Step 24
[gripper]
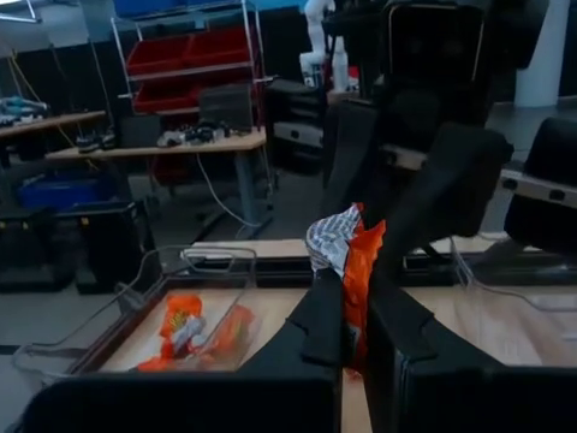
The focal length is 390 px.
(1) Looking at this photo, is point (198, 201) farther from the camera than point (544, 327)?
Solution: Yes.
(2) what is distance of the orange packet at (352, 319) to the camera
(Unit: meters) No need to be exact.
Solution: 0.1 m.
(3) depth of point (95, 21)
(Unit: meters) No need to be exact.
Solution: 3.7 m.
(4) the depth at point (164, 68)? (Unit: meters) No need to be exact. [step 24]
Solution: 3.3 m.
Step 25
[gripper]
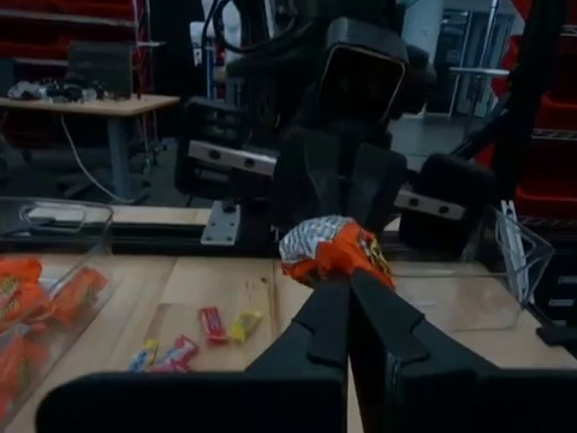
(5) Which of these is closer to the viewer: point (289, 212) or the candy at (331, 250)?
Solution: The candy at (331, 250).
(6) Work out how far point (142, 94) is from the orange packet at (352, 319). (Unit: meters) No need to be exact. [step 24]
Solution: 3.8 m.
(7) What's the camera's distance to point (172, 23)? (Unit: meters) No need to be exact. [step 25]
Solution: 3.2 m.
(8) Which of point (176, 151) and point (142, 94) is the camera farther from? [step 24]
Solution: Point (142, 94).
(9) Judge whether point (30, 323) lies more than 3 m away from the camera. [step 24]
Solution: No.
